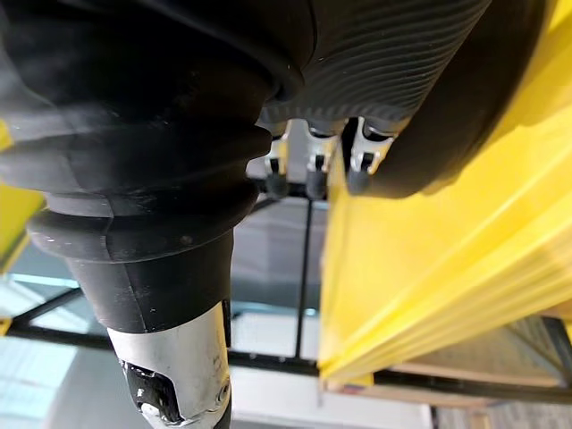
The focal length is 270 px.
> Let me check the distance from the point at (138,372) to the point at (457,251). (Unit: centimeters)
Somewhere around 14.7 cm.
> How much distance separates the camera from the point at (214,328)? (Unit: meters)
Approximately 0.081 m.
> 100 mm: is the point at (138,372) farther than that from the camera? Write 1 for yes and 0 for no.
0
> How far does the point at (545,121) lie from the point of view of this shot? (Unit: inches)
Roughly 3.8 in.
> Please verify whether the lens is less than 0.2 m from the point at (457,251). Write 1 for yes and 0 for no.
1
